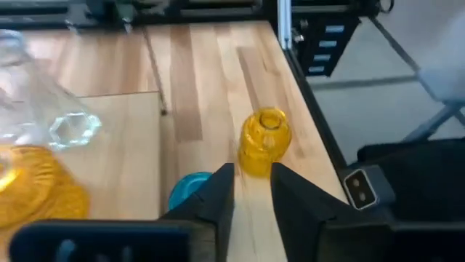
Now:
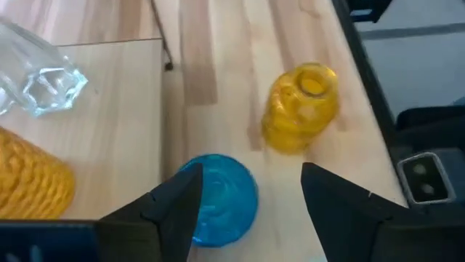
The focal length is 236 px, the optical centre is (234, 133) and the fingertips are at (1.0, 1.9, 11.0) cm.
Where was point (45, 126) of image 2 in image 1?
[65, 158]
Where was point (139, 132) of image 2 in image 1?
[142, 162]
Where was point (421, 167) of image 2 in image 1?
[356, 181]
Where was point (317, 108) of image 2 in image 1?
[275, 137]
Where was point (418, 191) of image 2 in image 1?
[357, 200]
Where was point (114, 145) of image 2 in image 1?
[122, 173]
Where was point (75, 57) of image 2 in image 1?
[90, 106]
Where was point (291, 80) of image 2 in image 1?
[256, 119]
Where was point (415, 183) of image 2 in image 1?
[355, 194]
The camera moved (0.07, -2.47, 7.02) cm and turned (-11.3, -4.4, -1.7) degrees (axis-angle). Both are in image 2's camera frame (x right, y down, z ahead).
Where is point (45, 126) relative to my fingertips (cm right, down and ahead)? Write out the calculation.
Same point in image 1: (65, 158)
Lens distortion: small
With the camera's turn undone = (65, 158) rotated by (11.3, 4.4, 1.7) degrees = (91, 107)
Shift in x = 91 - 45 = 46 px
Pixels from centre = 91 - 234 = -143 px
Depth = (focal length * move right - pixels from centre * move ahead) / shift = (236 * 0.07 - (-143) * 7.02) / 46 = (16.52 - (-1003.86)) / 46 = 1020.38 / 46 = 22.2 cm
Right of the camera: about -18.0 cm
Down from the camera: about -0.6 cm
From the fingertips = (right, down, depth) - fingertips = (-18.0, -0.6, 22.2) - (1.0, 1.9, 11.0) = (-19.0, -2.5, 11.2) cm
Between the fingers? no
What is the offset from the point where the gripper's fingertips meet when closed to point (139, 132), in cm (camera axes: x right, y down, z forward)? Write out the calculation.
Same point in image 1: (142, 162)
Lens distortion: small
With the camera's turn undone = (142, 162) rotated by (11.3, 4.4, 1.7) degrees = (163, 113)
Shift in x = 163 - 139 = 24 px
Pixels from centre = 163 - 234 = -71 px
Depth = (focal length * move right - pixels from centre * move ahead) / shift = (236 * 0.07 - (-71) * 7.02) / 24 = (16.52 - (-498.42)) / 24 = 514.94 / 24 = 21.5 cm
Right of the camera = (x - centre x) * depth / focal length = (139 - 234) * 21.5 / 236 = -8.7 cm
Down from the camera = (y - centre y) * depth / focal length = (132 - 133) * 21.5 / 236 = -0.1 cm
From the fingertips = (right, down, depth) - fingertips = (-8.7, -0.1, 21.5) - (1.0, 1.9, 11.0) = (-9.7, -2.0, 10.5) cm
Between the fingers? no
